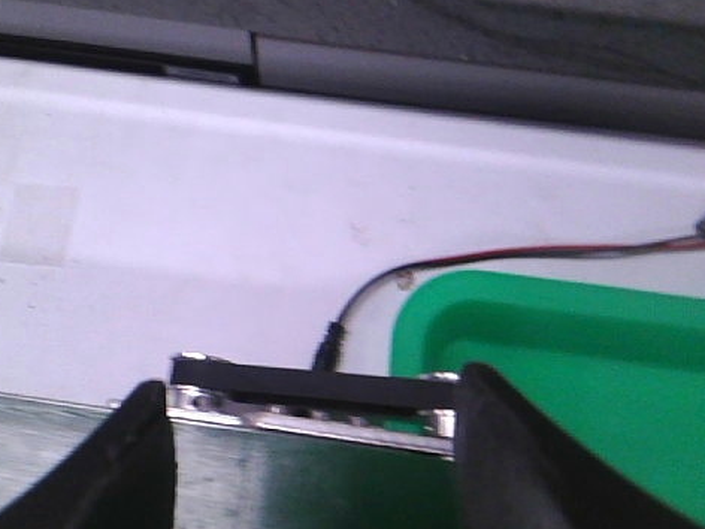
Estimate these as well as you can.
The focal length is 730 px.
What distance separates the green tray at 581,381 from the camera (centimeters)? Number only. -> 32.5
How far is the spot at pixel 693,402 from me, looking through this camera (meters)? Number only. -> 0.327
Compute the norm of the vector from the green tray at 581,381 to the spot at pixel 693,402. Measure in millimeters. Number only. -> 48
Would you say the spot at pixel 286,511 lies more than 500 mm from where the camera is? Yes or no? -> no
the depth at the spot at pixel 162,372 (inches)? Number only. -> 12.3
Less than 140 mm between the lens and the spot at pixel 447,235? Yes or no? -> no
